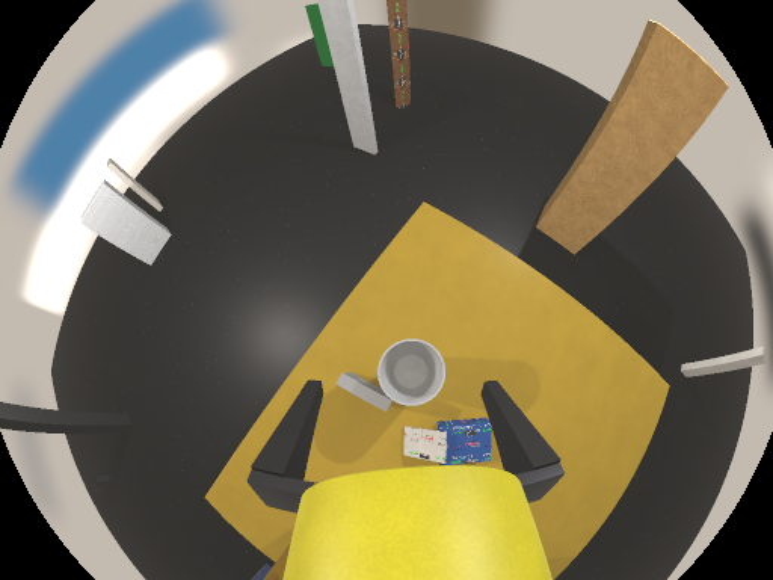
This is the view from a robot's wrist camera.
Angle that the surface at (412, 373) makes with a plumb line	90°
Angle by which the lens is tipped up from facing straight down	18°
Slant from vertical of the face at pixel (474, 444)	90°
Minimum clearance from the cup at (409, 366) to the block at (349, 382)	1.0cm
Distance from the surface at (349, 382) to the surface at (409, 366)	11.4cm
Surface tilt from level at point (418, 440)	38°
